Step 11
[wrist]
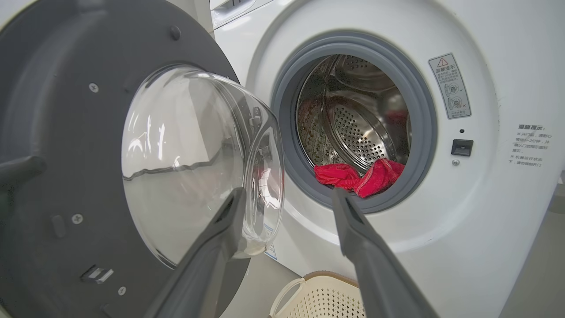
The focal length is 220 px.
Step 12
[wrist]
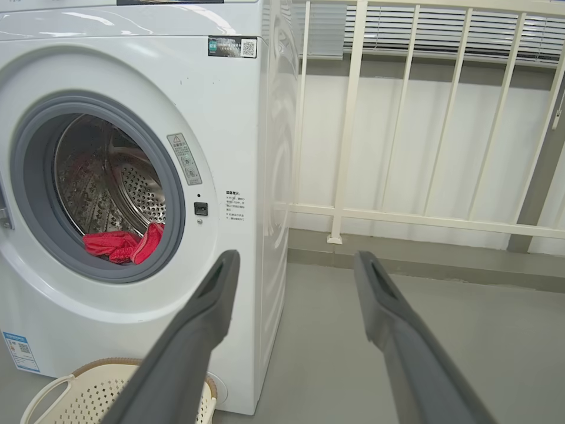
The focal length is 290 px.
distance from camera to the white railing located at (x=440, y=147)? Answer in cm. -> 124.7 centimeters
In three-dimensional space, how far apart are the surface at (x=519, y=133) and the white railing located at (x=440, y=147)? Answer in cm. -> 45.9 centimeters
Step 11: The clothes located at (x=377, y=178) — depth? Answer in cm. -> 44.9 centimeters
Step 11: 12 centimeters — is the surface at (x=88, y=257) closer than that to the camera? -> nope
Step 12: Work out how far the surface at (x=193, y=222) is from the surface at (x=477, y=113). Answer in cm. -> 138.5 centimeters
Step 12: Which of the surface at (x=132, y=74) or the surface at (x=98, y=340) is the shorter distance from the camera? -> the surface at (x=132, y=74)
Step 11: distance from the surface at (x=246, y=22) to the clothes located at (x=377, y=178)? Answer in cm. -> 42.0 centimeters
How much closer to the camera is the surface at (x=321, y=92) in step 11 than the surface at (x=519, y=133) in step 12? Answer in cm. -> 56.8 centimeters
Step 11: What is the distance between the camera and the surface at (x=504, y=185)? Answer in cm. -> 25.3 centimeters
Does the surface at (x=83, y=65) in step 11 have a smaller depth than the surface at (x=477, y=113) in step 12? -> yep
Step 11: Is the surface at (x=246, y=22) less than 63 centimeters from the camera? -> yep
